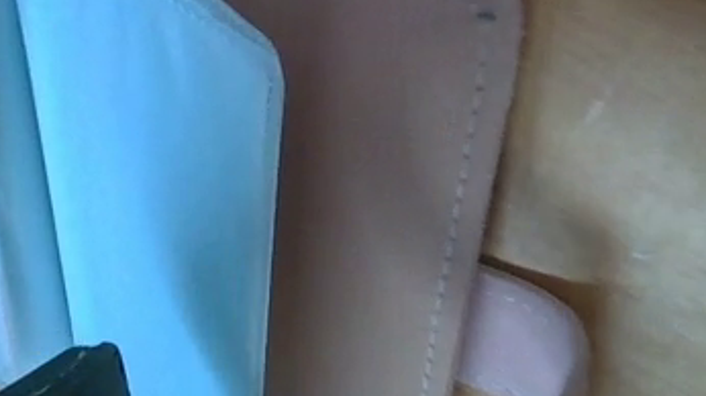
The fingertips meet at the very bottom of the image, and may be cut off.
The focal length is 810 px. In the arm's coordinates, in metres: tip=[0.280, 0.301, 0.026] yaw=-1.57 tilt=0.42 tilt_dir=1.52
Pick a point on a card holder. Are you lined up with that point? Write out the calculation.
Card holder: pixel (394, 43)
Spot straight below the gripper: (478, 314)
Gap right in the image ≈ -0.011 m
Gap up in the image ≈ 0.037 m
Image right, in the arm's axes = (cos(yaw), sin(yaw)) = (cos(-1.57), sin(-1.57)) = (0.001, -1.000)
Image up, in the arm's axes = (-sin(yaw), cos(yaw)) = (1.000, 0.001)
Move = gap right × image right + gap up × image up = -0.011 × (0.001, -1.000) + 0.037 × (1.000, 0.001) = (0.037, 0.011) m
Target = tip + move = (0.280, 0.301) + (0.037, 0.011) = (0.317, 0.312) m
Length of the move = √(0.037² + 0.011²) = 0.039 m
Lined up (within 0.02 m)? 0.039 ≥ 0.02, so no
